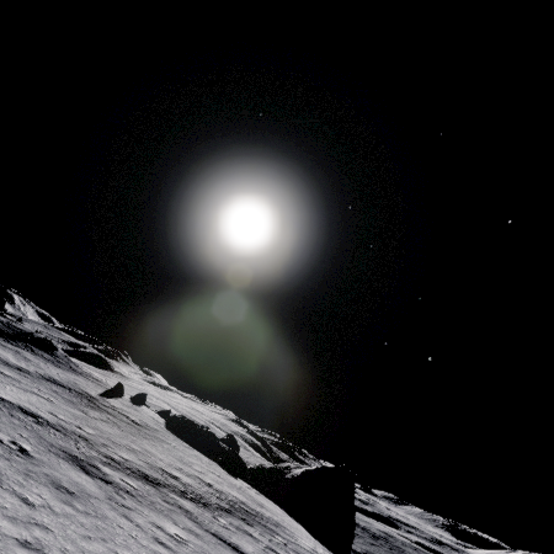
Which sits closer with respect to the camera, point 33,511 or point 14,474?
point 33,511

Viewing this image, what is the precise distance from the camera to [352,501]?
36.2 m

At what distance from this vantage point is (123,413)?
32034 millimetres

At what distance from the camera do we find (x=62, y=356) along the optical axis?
4624 cm

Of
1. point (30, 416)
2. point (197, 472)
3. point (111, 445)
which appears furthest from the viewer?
point (197, 472)

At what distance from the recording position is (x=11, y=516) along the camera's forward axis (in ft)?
26.0

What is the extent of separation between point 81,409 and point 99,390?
1264 centimetres

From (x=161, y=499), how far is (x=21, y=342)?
3440cm

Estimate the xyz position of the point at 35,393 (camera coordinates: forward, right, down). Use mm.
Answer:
(22454, -14938, 7236)

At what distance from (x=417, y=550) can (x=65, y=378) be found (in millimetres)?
73917

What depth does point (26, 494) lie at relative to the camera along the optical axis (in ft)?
30.5

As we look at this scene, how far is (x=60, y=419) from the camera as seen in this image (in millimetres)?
19461

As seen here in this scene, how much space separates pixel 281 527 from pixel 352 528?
1502cm

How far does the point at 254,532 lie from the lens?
17.5 m

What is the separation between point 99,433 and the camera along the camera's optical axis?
20660mm

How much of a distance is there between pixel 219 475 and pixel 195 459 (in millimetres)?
2276

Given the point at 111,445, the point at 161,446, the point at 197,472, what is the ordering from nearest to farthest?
1. the point at 111,445
2. the point at 197,472
3. the point at 161,446

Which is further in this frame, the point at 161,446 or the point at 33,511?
the point at 161,446

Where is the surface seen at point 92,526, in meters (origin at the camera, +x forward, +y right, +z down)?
(9.59, -4.84, 6.55)

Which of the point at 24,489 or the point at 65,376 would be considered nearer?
the point at 24,489

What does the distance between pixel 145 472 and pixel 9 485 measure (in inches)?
378

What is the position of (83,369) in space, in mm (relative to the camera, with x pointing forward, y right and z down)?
(46058, -24214, 11705)

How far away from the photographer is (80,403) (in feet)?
88.1
